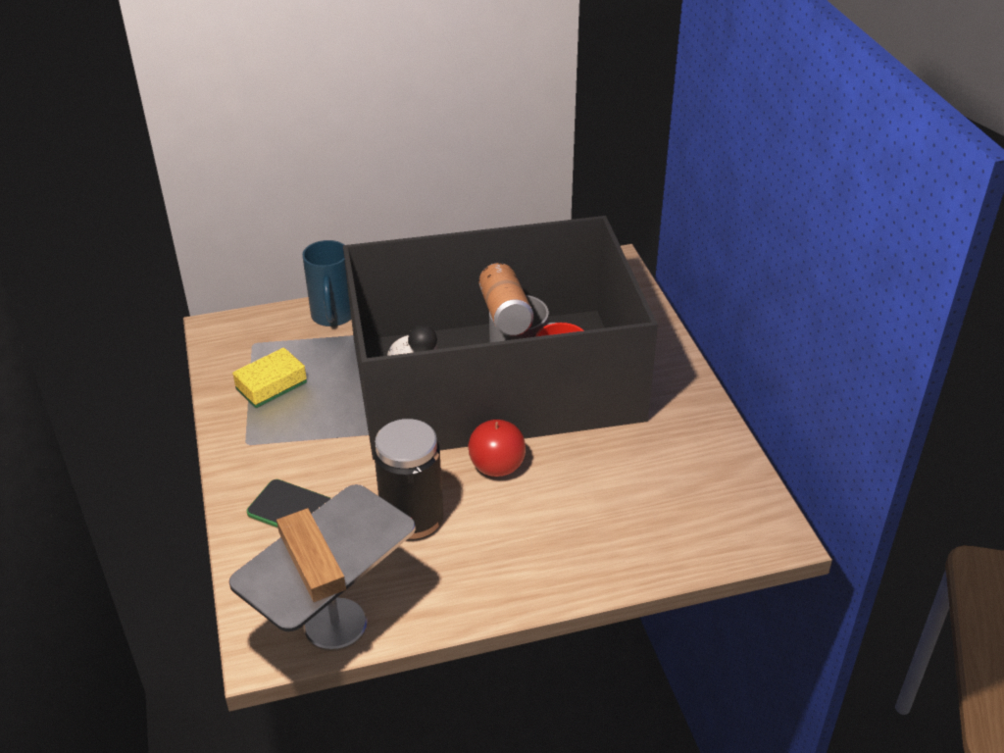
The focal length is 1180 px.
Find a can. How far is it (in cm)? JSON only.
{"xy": [506, 300], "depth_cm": 154.1}
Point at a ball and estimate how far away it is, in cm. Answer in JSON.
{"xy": [422, 338], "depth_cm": 158.7}
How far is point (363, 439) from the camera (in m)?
1.596
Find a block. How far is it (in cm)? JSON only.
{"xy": [311, 555], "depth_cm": 124.2}
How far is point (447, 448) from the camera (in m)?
1.579
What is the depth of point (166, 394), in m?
3.046
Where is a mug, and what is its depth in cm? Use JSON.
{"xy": [326, 282], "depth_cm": 170.9}
